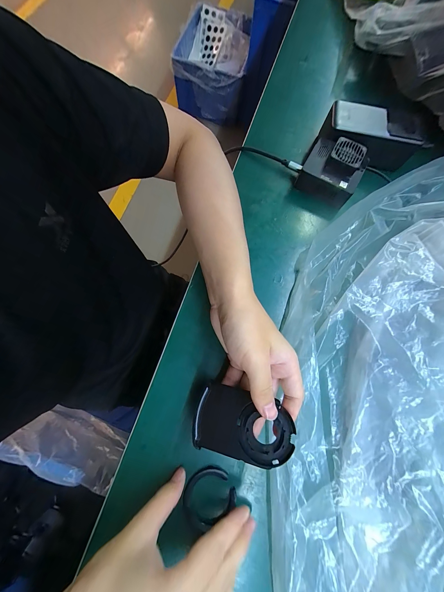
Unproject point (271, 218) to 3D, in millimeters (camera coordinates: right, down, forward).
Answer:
(71, -110, 310)

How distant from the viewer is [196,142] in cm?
26.9

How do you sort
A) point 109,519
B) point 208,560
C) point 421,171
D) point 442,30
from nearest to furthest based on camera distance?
1. point 208,560
2. point 109,519
3. point 421,171
4. point 442,30

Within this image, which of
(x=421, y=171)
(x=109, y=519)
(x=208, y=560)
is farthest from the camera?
(x=421, y=171)

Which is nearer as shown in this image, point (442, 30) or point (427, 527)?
point (427, 527)

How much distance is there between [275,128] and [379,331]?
585 millimetres

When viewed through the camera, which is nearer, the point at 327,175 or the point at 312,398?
the point at 312,398

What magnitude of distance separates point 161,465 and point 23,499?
688mm

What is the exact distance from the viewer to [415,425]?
0.220 metres

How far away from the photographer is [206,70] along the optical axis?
119.7cm

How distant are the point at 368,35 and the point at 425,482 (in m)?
0.650

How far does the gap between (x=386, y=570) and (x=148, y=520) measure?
8.47 inches

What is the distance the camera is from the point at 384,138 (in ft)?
0.982

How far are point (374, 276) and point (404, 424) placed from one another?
15.3cm

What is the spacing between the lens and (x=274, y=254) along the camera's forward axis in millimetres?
293

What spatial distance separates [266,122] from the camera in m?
0.581

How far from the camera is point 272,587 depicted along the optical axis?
0.206m

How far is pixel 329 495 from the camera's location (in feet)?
0.676

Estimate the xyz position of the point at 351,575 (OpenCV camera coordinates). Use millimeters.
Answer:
(117, 252, 200)

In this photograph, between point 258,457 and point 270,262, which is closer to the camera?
point 258,457

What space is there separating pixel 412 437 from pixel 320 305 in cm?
15.4

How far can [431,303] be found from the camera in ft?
0.747

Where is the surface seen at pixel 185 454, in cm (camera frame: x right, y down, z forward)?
(-3.8, 16.5, 22.9)
